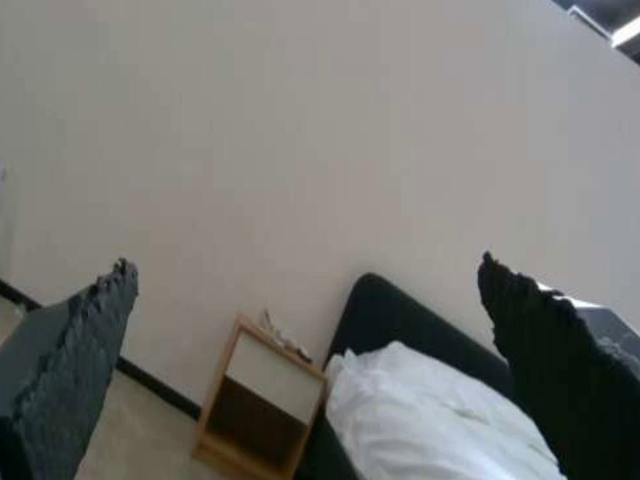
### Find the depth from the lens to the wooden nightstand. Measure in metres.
1.7 metres

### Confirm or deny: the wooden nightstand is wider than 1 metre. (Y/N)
N

